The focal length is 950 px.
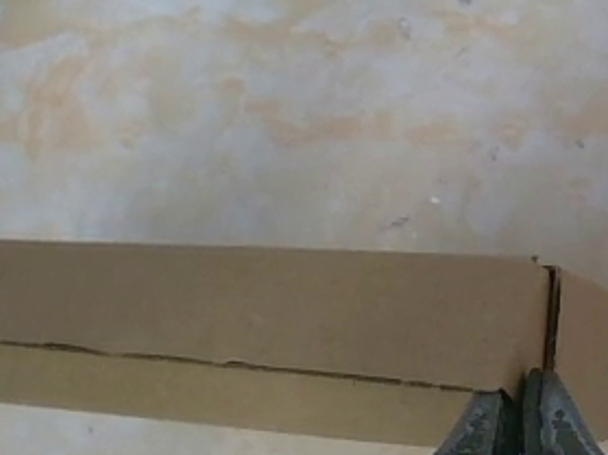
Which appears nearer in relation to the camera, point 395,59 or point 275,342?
point 275,342

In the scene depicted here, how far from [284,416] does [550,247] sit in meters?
0.14

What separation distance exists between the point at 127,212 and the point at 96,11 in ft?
0.27

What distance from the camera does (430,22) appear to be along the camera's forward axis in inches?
12.62

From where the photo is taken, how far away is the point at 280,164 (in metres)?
0.34

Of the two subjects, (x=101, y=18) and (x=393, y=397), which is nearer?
(x=393, y=397)

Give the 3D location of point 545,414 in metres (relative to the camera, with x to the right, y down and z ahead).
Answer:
(0.031, 0.024, 0.118)

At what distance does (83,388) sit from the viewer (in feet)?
0.59

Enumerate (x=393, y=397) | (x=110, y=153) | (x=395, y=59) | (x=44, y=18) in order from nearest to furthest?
(x=393, y=397)
(x=395, y=59)
(x=110, y=153)
(x=44, y=18)

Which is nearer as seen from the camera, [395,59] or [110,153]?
[395,59]

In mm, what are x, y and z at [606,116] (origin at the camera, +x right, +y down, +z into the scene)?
(93, -35, 282)

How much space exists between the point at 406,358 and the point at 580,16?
7.28 inches

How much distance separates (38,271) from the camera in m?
0.19

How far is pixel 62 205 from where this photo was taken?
383 millimetres

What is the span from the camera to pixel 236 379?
0.535 feet

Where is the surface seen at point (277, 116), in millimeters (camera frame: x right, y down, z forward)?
(-7, -39, 344)

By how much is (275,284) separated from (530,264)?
4.4cm

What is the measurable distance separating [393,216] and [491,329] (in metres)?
0.17

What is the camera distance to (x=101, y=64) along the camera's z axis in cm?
38.9

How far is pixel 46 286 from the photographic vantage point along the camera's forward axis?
0.19 meters

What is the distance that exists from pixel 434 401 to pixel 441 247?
0.523 feet

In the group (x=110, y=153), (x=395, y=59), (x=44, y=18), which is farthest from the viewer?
(x=44, y=18)

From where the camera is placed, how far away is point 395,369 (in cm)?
14.7
